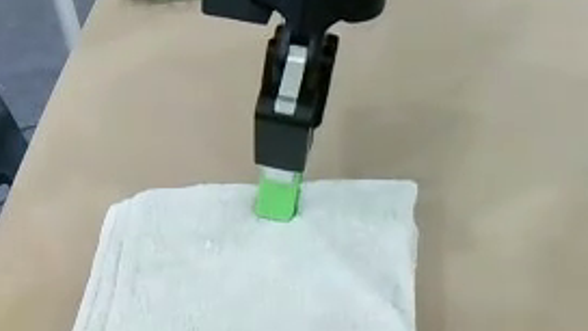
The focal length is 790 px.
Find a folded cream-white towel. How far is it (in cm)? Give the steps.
Pixel: (243, 306)
Opposite edges: (75, 321), (412, 313)
Span in pixels = sqrt((412 - 75)^2 + (321 - 313)^2) = 337 px
True span ≈ 19.0 cm
Distance from the camera = focal length * true span / span in pixels = 790 * 19.0 / 337 = 44.5 cm
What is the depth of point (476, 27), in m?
0.614
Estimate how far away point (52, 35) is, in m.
2.304
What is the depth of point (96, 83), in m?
0.592
